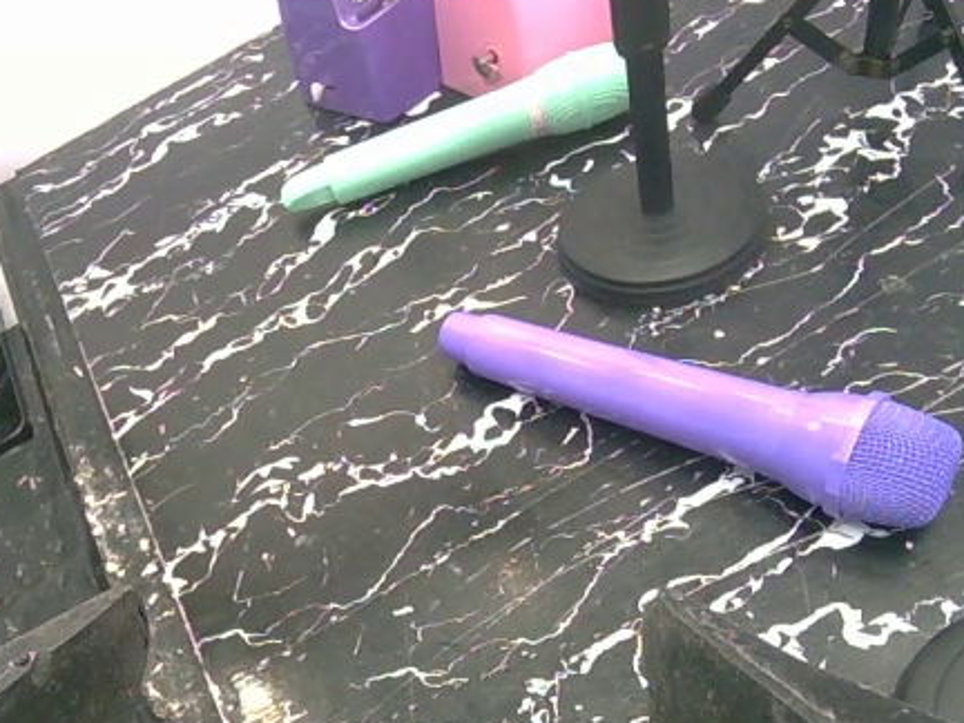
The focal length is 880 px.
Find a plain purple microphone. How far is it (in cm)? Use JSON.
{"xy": [871, 460], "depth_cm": 30.9}
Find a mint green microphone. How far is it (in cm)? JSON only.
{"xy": [579, 92], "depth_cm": 52.0}
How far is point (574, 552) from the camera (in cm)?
37.3
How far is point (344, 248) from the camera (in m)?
0.55
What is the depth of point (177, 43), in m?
0.80
